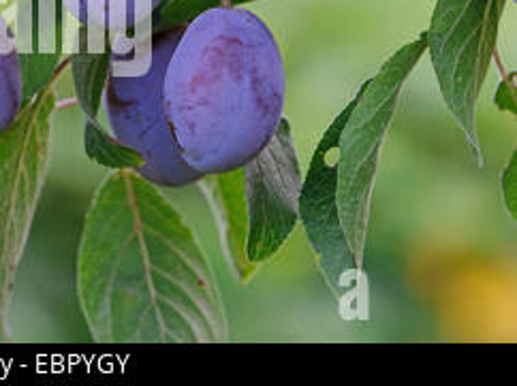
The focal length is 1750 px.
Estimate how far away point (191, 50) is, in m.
0.37
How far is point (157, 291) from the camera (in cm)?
50.4
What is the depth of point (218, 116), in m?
0.37
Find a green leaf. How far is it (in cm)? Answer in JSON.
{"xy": [1, 216], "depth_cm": 46.8}
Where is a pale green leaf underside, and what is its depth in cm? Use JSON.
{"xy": [144, 269], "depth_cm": 50.8}
